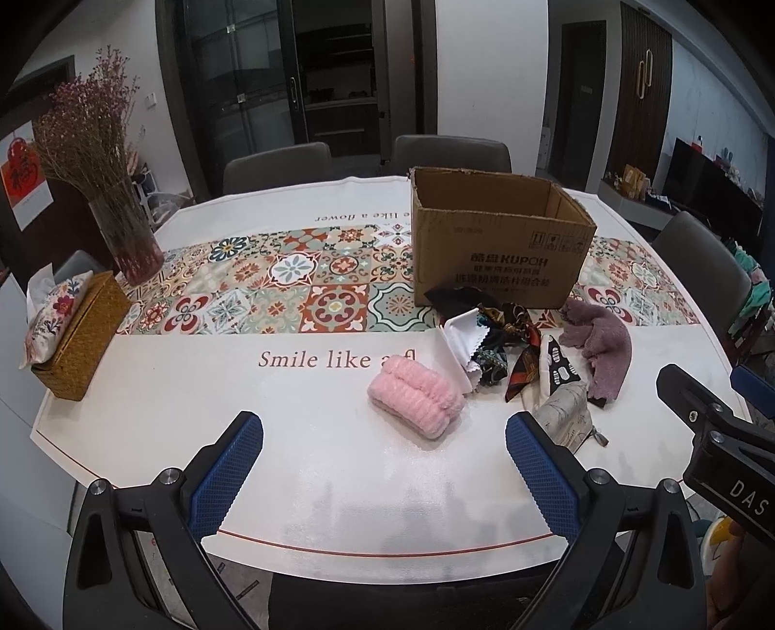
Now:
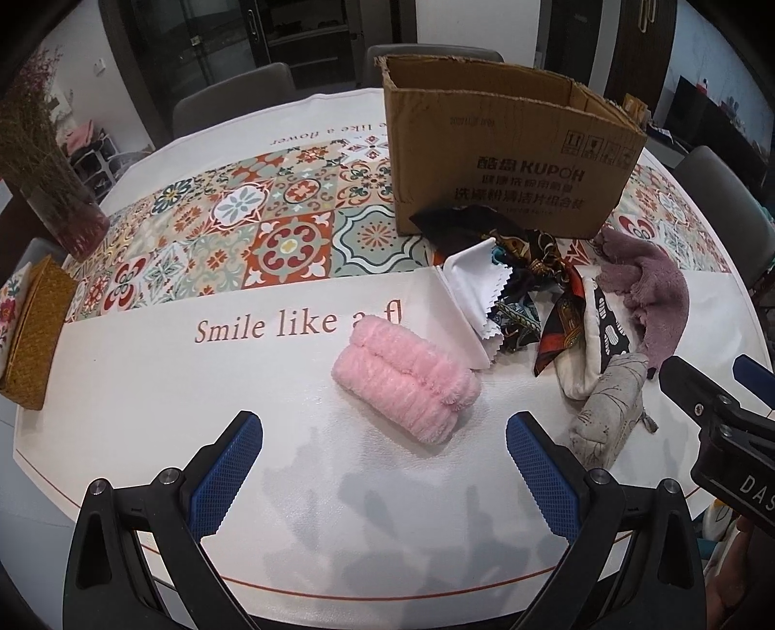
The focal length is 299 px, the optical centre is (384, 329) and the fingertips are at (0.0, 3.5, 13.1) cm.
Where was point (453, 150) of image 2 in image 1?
[455, 249]
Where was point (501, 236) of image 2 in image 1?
[484, 307]
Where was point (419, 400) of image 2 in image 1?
[425, 404]
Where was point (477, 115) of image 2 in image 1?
[471, 226]
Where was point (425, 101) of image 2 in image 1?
[439, 217]
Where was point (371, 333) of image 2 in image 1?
[396, 364]
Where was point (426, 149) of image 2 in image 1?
[438, 248]
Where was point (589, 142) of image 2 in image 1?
[549, 238]
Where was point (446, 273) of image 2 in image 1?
[446, 330]
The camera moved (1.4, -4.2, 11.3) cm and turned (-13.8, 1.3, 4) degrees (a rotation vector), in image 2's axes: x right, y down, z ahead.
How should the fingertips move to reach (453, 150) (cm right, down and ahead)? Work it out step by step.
Same point in image 1: (455, 249)
Lens distortion: too large to triangulate
Depth by eye ~ 19.6 cm
Right of the camera ~ 5.4 cm
Down from the camera ~ -13.8 cm
Offset = (right, down, depth) - fingertips = (5.4, -13.8, 19.6) - (0.0, 3.5, 13.1) = (5.4, -17.3, 6.5) cm
Between the fingers? no
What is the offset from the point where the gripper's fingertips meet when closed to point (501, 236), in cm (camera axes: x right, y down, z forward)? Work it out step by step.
Same point in image 1: (484, 307)
Lens distortion: too large to triangulate
Depth by eye ~ 21.7 cm
Right of the camera ~ 9.3 cm
Down from the camera ~ -7.5 cm
Offset = (right, down, depth) - fingertips = (9.3, -7.5, 21.7) - (0.0, 3.5, 13.1) = (9.3, -11.0, 8.6) cm
Between the fingers? no
